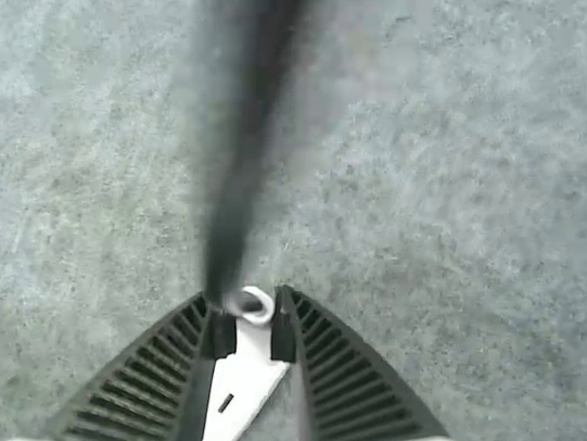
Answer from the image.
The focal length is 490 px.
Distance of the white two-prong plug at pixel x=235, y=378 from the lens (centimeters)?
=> about 14.9 cm
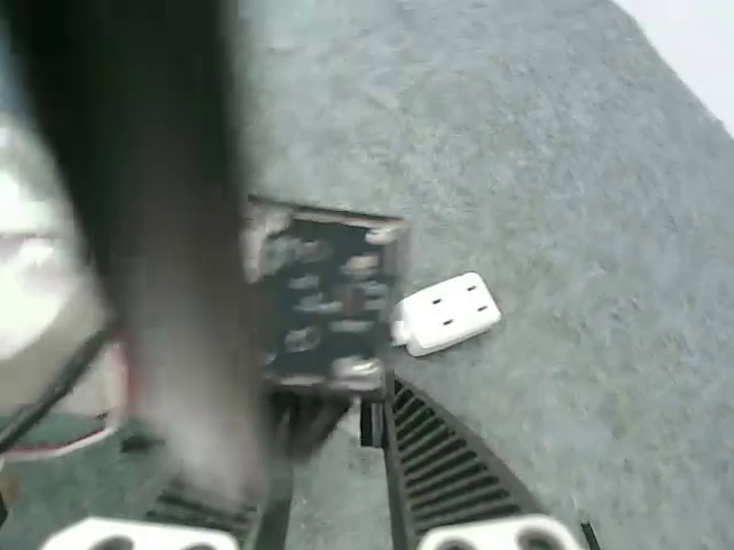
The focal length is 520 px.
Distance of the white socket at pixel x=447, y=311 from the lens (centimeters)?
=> about 26.0 cm
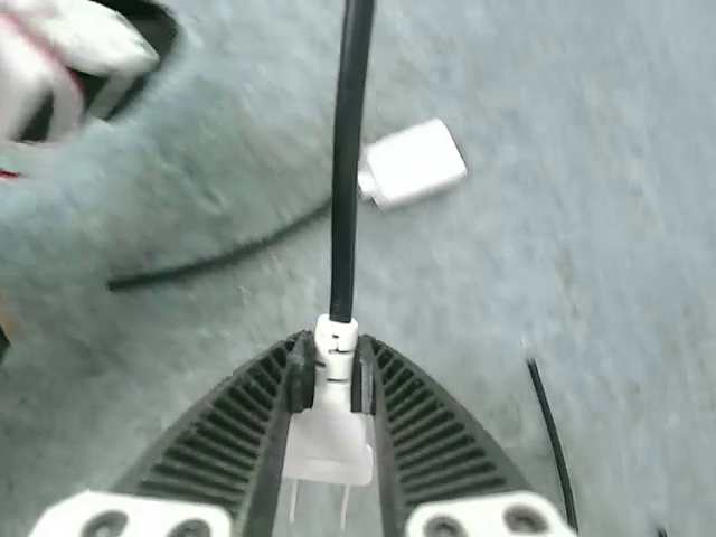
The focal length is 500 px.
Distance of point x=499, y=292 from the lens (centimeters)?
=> about 28.3 cm
